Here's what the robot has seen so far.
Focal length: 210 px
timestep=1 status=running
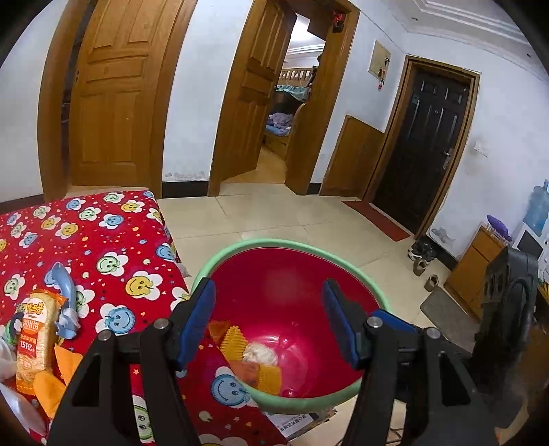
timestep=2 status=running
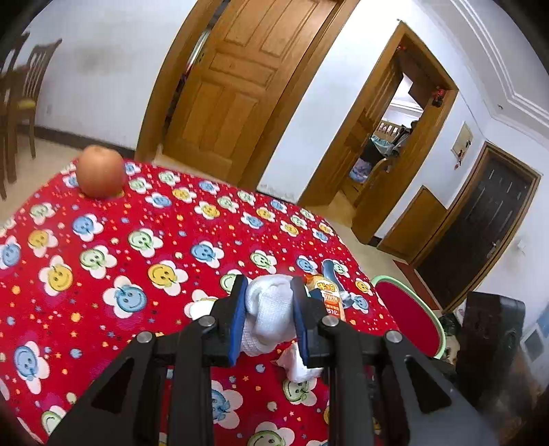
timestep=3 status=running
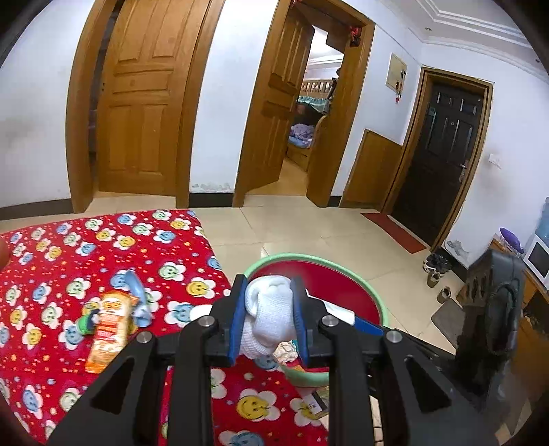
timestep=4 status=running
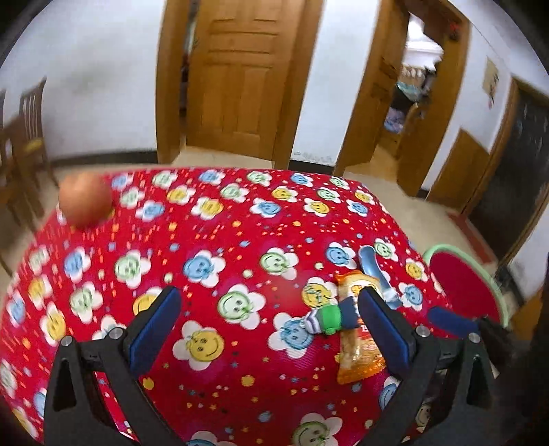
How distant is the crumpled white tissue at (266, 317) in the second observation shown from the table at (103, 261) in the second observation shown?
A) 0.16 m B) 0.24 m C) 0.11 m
A
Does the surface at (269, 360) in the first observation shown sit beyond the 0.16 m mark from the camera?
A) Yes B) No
A
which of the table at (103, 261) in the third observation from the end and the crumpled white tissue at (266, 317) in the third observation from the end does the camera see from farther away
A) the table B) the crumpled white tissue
A
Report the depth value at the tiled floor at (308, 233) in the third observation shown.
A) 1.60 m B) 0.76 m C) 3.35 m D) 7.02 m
A
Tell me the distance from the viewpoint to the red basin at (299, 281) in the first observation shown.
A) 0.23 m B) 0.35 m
B
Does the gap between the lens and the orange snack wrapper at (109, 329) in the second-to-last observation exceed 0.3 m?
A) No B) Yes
A
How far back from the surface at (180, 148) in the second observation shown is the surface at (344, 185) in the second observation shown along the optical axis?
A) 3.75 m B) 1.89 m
B
